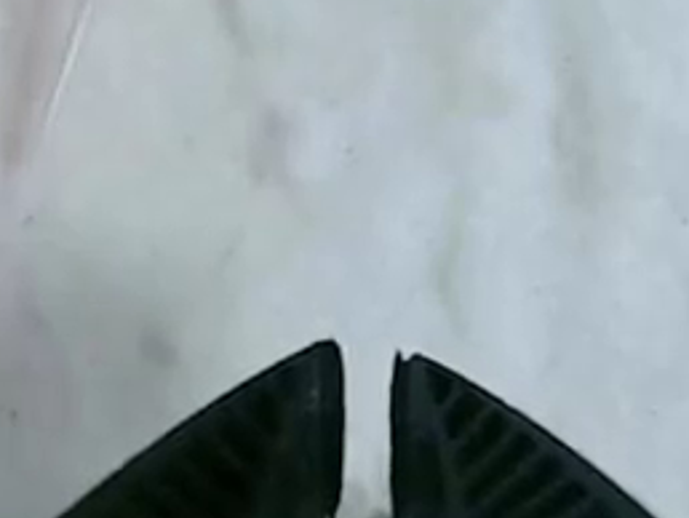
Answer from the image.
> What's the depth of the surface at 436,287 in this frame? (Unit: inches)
~8.0 inches
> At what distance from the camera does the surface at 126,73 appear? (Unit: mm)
~202 millimetres
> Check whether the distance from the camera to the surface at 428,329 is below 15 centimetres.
no
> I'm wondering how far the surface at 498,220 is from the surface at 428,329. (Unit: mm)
~24 millimetres
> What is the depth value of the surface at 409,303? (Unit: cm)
~20.1 centimetres
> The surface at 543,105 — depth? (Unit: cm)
~21.7 centimetres
